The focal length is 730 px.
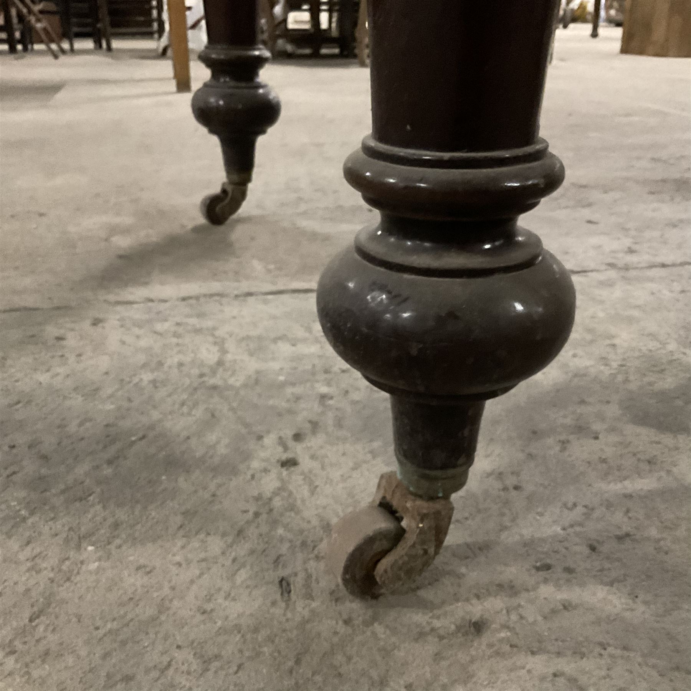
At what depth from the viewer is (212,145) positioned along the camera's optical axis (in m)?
2.29

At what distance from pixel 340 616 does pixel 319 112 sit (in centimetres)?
264

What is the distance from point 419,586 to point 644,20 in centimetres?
565

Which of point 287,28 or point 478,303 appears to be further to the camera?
point 287,28

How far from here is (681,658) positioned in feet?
1.78

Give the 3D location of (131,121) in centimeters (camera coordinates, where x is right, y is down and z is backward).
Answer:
(-80, -84, -274)

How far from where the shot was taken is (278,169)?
2.01 meters

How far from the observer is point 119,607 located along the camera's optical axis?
1.93 feet

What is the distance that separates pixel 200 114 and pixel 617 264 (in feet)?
2.64

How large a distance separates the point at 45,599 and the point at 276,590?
0.19 metres

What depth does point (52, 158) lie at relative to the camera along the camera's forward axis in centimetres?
207

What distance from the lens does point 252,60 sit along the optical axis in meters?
1.28

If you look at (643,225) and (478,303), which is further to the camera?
(643,225)

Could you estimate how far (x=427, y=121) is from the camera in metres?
0.42

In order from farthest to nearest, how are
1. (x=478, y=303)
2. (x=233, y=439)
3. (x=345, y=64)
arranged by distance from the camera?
(x=345, y=64), (x=233, y=439), (x=478, y=303)

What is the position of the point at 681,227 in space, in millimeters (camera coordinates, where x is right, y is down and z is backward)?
(701, -247, -1525)

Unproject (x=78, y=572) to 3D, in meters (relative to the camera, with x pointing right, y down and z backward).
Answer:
(-0.23, 0.19, -0.62)

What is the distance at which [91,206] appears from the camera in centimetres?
164

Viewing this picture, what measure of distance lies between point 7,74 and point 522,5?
450 cm

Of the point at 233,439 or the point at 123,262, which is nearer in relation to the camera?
the point at 233,439

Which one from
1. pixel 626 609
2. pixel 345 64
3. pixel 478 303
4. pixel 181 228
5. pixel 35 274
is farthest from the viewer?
pixel 345 64

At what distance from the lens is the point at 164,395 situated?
898mm

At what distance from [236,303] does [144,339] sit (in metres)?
0.18
